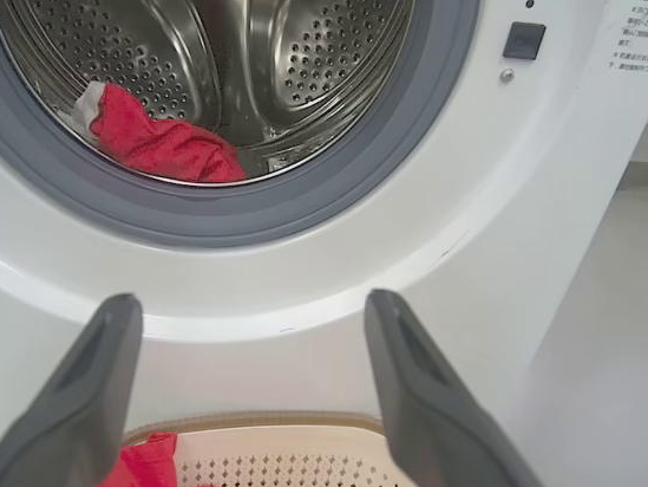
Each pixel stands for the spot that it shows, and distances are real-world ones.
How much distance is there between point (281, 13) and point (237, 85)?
0.314ft

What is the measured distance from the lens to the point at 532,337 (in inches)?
19.43

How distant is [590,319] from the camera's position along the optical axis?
92.3 cm

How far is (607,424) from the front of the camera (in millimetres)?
747

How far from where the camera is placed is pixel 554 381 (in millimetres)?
800

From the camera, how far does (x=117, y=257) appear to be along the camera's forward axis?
41.2 cm

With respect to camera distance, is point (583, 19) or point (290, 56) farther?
point (290, 56)

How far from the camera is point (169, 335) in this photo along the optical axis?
1.453 ft

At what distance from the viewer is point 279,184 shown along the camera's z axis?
1.397 feet

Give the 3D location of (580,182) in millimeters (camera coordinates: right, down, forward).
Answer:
(173, -41, 411)

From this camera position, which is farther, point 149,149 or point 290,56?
point 290,56

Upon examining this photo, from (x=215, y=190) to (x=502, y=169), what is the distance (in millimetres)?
205

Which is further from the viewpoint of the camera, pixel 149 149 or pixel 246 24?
pixel 246 24

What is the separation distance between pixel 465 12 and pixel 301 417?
347 mm

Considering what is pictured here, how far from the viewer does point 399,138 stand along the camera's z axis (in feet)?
1.28

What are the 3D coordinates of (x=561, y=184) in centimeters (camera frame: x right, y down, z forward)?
(16.0, -4.0, 41.0)

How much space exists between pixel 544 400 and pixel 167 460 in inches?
19.99
